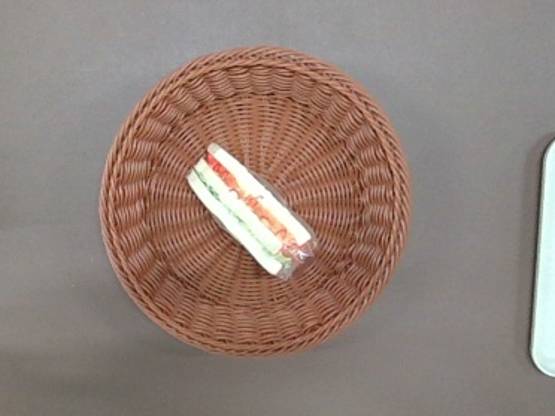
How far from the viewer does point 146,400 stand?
61.5cm

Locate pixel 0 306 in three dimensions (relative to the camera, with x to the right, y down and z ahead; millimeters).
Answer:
(-299, 105, 591)

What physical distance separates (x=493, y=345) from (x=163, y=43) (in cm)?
47.1

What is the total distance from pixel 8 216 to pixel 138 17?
24.2cm

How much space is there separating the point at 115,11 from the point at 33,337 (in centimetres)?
35.0

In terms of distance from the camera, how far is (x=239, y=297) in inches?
23.60

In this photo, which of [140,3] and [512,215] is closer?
[140,3]

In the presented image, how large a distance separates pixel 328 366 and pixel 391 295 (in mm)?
102

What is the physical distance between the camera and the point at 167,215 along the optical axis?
58.7 cm

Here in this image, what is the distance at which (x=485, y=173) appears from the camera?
624 mm

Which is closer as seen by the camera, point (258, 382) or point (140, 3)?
point (140, 3)

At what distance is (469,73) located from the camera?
0.612 m

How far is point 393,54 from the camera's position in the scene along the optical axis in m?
0.603

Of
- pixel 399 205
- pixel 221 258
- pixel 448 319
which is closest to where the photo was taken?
pixel 399 205

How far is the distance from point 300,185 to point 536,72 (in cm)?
25.9

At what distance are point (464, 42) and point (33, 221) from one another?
0.471 meters

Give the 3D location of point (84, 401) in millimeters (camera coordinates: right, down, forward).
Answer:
(-215, 216, 609)

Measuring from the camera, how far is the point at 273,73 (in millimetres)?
551

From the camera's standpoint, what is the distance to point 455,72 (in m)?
0.610

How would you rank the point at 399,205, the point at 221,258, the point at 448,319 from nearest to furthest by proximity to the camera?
the point at 399,205
the point at 221,258
the point at 448,319

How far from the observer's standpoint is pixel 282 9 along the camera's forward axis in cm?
58.9

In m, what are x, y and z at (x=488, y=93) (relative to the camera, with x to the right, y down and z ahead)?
(0.208, -0.112, 0.615)

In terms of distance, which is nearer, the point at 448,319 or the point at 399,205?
the point at 399,205
